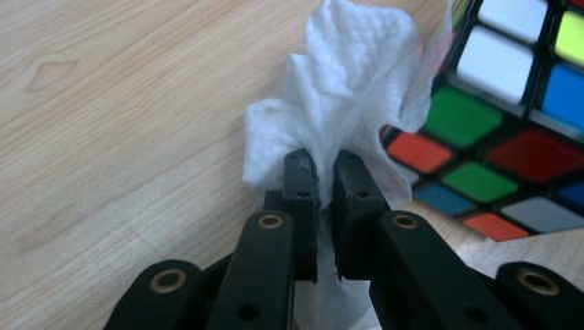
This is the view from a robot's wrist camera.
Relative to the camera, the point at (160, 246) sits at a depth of 4.1 inches.
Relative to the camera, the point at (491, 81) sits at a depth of 2.5 inches.
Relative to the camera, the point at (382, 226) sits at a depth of 2.5 inches.
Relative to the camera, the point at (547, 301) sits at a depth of 1.9 inches.
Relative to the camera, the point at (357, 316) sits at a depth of 3.4 inches.
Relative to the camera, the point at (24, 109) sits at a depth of 4.6 inches.
